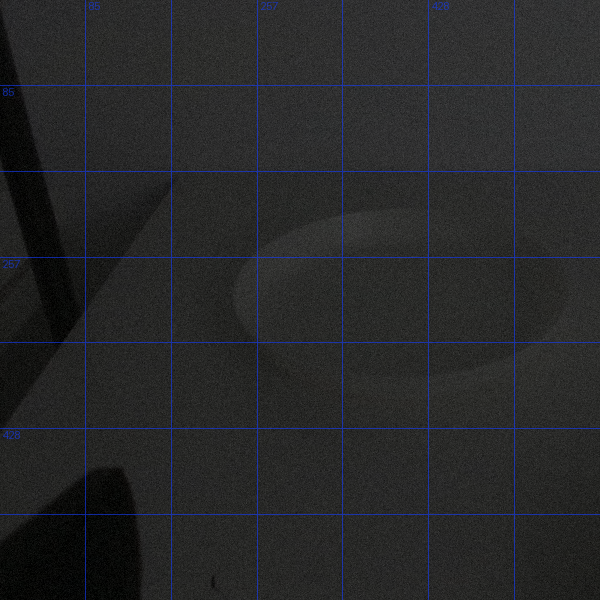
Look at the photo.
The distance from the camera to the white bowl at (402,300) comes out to 475 millimetres.
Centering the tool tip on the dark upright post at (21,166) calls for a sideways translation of 185 millimetres to the left.
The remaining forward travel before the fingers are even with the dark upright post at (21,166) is 327 millimetres.
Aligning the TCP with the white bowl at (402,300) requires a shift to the right.
